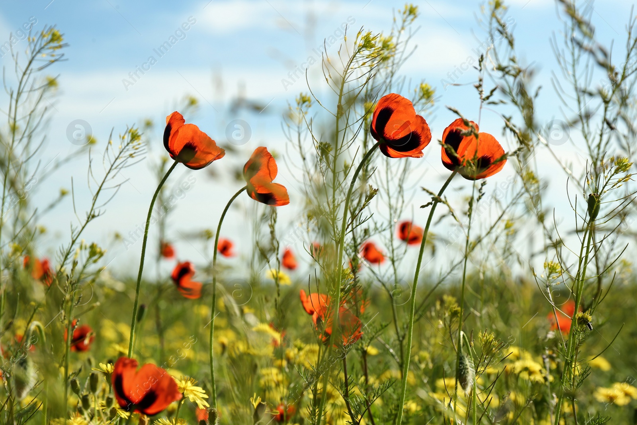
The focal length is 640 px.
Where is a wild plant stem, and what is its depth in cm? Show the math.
Pixel: (463, 300)
Opposite edges: (454, 410), (474, 184)
Size in pixels = √((474 - 454)² + (410 - 184)²) = 227 px
Real size ≈ 16.7 cm
Depth = focal length · real size / size in pixels = 640 · 16.7 / 227 = 47.1 cm
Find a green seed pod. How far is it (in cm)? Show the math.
Pixel: (466, 372)
Opposite edges: (463, 353), (466, 390)
Size in pixels = √((466 - 463)² + (390 - 353)²) = 37 px
Real size ≈ 2.8 cm
Depth = focal length · real size / size in pixels = 640 · 2.8 / 37 = 48.4 cm
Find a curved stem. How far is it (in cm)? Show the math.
Pixel: (213, 295)
Opposite edges: (213, 408), (238, 190)
Size in pixels = √((238 - 213)² + (408 - 190)²) = 219 px
Real size ≈ 16.4 cm
Depth = focal length · real size / size in pixels = 640 · 16.4 / 219 = 47.9 cm
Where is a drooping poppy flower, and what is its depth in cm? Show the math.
Pixel: (143, 386)
Opposite edges: (112, 375), (180, 399)
Size in pixels = √((180 - 112)² + (399 - 375)²) = 72 px
Real size ≈ 5.0 cm
Depth = focal length · real size / size in pixels = 640 · 5.0 / 72 = 44.4 cm
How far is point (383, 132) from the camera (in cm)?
45.7
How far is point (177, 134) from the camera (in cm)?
47.5
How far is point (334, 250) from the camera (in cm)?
44.4
